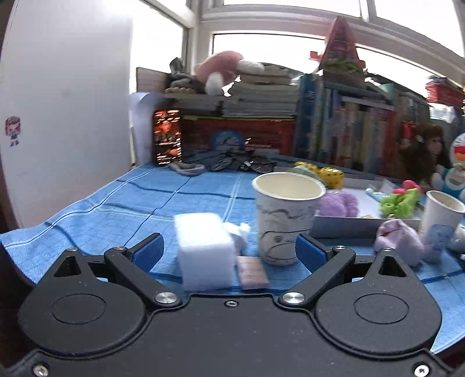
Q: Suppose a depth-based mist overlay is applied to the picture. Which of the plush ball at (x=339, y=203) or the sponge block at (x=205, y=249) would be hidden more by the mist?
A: the plush ball
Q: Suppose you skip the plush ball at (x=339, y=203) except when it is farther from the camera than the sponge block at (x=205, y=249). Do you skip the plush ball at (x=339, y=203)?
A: no
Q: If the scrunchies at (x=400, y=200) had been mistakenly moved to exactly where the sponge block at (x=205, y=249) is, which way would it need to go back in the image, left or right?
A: right
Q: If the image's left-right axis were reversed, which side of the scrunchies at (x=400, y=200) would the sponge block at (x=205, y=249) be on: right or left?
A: right
